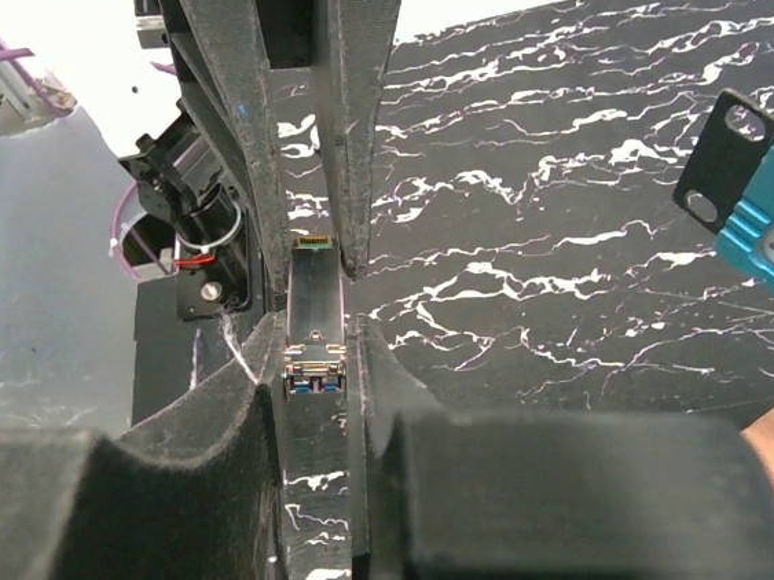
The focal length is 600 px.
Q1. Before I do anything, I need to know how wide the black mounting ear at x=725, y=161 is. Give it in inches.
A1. About 0.7 inches, judging by the image.

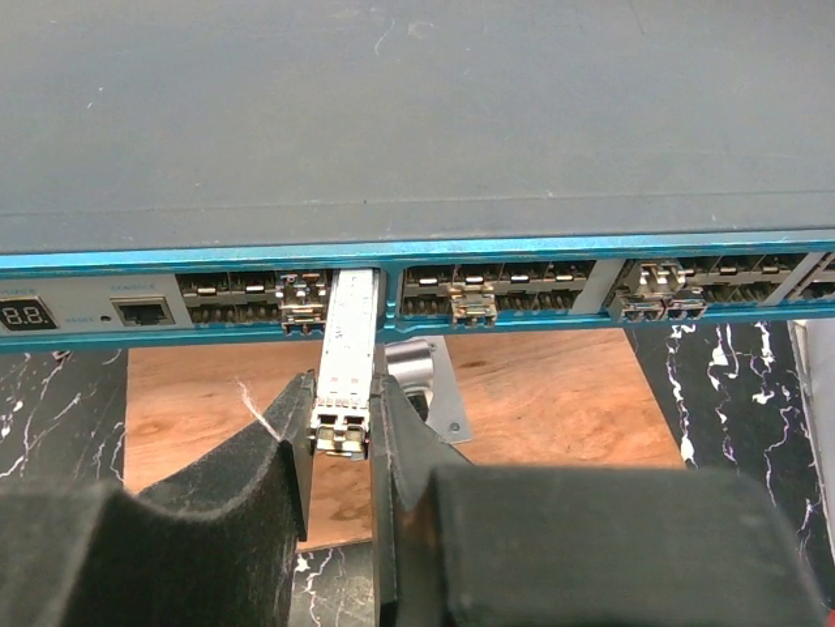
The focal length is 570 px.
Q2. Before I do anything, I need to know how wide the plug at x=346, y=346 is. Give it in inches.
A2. About 0.5 inches, judging by the image.

